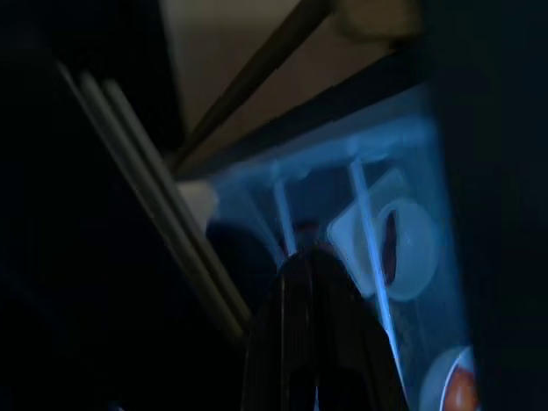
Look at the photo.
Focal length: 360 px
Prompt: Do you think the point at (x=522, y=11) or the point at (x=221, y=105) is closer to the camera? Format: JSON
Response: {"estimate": "point at (x=522, y=11)"}

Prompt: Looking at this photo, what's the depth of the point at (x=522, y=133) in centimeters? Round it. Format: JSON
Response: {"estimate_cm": 9}

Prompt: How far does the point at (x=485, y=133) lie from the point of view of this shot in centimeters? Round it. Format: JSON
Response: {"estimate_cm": 10}

